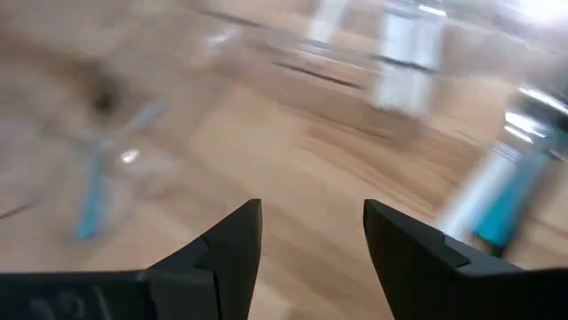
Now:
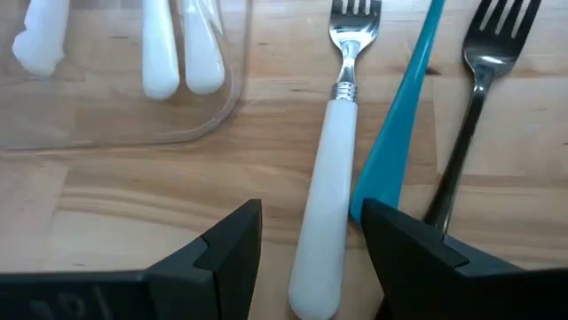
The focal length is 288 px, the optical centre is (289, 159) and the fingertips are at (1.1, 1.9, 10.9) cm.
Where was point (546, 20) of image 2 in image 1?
out of view
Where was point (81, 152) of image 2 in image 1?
[322, 119]
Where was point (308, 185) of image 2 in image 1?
[451, 191]
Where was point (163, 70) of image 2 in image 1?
[392, 96]
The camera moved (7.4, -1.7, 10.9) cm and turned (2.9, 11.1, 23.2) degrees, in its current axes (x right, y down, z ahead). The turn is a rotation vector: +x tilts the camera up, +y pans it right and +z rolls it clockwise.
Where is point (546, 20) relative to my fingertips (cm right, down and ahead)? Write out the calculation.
Match in image 1: out of view, so can't triangulate
Depth by eye: about 12.7 cm
Right of the camera = (x - centre x) * depth / focal length = (546 - 289) * 12.7 / 288 = 11.3 cm
Down from the camera = (y - centre y) * depth / focal length = (20 - 159) * 12.7 / 288 = -6.1 cm
From the fingertips = (right, down, depth) - fingertips = (11.3, -6.1, 12.7) - (1.1, 1.9, 10.9) = (10.2, -8.0, 1.8) cm
Would the fingertips close on that exact spot? no
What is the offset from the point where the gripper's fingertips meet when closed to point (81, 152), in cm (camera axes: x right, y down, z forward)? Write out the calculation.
Match in image 1: (322, 119)
Lens distortion: small
Corrected for the turn = (322, 119) rotated by (-2.9, -11.1, -23.2) degrees = (252, 135)
Disparity in x = 252 - 81 = 171 px
Pixels from centre = 252 - 289 = -37 px
Depth = (focal length * move right - pixels from centre * move ahead) / disparity = (288 * 7.4 - (-37) * 10.9) / 171 = (2131.2 - (-403.3)) / 171 = 2534.5 / 171 = 14.8 cm
Right of the camera = (x - centre x) * depth / focal length = (81 - 289) * 14.8 / 288 = -10.7 cm
Down from the camera = (y - centre y) * depth / focal length = (152 - 159) * 14.8 / 288 = -0.4 cm
From the fingertips = (right, down, depth) - fingertips = (-10.7, -0.4, 14.8) - (1.1, 1.9, 10.9) = (-11.8, -2.3, 3.9) cm
Would the fingertips close on that exact spot? no
